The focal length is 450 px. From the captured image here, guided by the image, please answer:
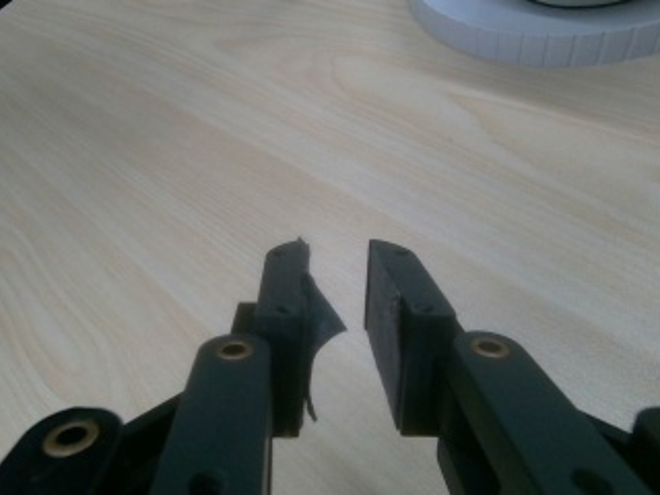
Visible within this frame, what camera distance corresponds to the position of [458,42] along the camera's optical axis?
222mm

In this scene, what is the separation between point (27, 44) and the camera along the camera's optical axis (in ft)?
1.146

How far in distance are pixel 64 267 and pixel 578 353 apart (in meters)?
0.220

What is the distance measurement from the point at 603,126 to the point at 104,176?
240 millimetres

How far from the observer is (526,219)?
171 mm

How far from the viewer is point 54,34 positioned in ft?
1.136

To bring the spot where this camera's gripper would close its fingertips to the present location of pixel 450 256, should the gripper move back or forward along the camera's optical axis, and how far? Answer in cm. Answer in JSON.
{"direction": "forward", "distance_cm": 5.7}

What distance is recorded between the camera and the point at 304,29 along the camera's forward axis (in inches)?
10.46

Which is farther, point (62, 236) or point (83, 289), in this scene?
point (62, 236)

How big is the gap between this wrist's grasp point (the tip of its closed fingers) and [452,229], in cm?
7.9

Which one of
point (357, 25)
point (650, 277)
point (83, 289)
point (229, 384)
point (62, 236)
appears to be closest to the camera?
point (229, 384)

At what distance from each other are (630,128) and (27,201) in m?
0.297

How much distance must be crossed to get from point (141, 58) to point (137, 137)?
7.9cm

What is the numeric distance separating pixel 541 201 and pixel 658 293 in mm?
48

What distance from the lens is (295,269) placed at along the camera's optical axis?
0.298ft

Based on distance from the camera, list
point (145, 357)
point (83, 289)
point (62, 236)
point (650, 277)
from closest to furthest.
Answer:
point (650, 277), point (145, 357), point (83, 289), point (62, 236)

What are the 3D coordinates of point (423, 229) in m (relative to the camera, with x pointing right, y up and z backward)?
(0.036, 0.007, -0.178)

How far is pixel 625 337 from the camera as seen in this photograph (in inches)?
5.66

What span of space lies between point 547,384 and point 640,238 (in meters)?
0.122

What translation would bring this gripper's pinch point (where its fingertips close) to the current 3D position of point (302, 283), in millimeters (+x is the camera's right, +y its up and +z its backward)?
(-6, 0, 27)

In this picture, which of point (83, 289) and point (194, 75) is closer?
point (83, 289)

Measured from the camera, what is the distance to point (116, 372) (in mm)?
176

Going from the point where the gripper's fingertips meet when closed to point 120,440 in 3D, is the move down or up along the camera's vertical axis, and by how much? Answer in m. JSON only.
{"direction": "down", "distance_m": 0.019}

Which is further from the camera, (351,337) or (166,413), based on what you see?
(351,337)

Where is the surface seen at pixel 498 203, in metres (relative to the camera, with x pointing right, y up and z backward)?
(0.064, 0.017, -0.178)

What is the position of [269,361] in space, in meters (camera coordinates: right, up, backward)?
(-0.009, -0.017, -0.067)

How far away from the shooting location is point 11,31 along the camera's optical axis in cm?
37.0
